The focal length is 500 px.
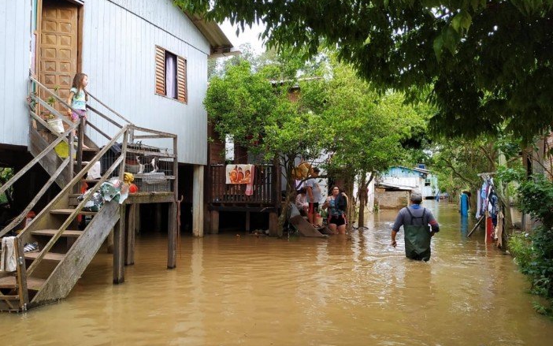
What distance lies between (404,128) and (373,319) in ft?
34.6

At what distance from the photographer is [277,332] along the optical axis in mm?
5882

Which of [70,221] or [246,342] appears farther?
[70,221]

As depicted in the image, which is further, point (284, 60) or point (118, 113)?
point (284, 60)

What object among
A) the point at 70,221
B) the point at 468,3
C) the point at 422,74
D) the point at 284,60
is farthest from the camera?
the point at 284,60

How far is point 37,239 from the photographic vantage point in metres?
7.51

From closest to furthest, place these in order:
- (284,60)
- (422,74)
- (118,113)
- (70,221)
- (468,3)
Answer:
(468,3) < (422,74) < (70,221) < (118,113) < (284,60)

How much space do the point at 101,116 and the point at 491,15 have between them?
342 inches

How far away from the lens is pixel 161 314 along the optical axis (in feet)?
21.8

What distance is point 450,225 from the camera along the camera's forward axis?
77.6ft

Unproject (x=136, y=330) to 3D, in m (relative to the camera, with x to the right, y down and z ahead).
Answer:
(-1.67, 1.88, 5.86)

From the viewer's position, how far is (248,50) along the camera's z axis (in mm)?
44770

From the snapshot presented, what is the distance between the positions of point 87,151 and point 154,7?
5.52 meters

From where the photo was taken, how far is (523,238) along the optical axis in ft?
34.6

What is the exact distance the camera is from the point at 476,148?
19164 mm

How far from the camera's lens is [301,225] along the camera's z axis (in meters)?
16.9

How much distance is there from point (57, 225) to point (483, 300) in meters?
6.87

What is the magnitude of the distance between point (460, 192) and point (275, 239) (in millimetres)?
23147

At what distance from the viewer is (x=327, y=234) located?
1747 centimetres

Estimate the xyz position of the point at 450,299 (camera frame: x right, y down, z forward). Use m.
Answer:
(2.72, 1.97, 7.80)

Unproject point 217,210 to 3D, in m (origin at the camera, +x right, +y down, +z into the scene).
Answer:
(-2.07, 1.32, 17.19)

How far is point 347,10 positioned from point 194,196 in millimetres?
12232

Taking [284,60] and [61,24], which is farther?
[284,60]
